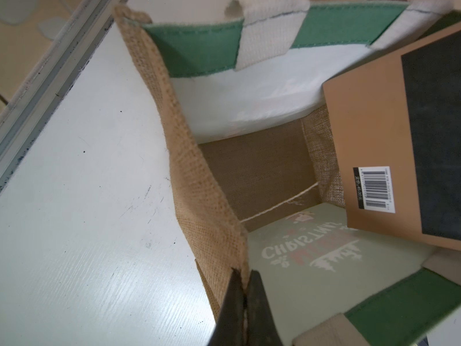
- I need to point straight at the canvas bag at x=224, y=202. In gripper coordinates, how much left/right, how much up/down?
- left: 0.4 in; up: 1.6 in
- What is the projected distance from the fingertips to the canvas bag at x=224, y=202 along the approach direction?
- 0.3 in
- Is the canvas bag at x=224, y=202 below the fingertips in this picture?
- no
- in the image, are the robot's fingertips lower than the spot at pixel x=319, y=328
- no
